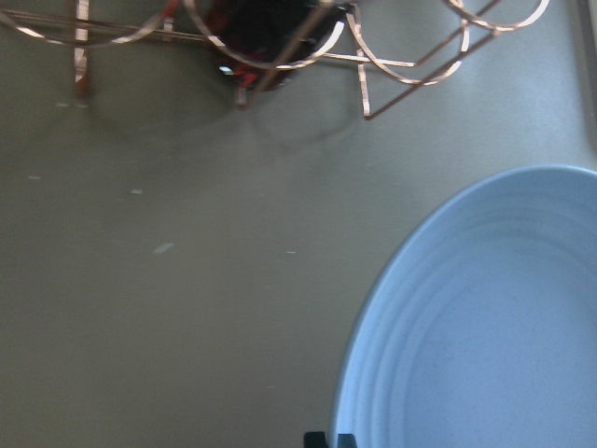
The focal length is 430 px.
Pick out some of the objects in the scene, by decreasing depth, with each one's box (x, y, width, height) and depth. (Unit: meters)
- copper wire rack: [0, 0, 549, 119], 0.242 m
- light blue plate: [329, 166, 268, 282], 0.194 m

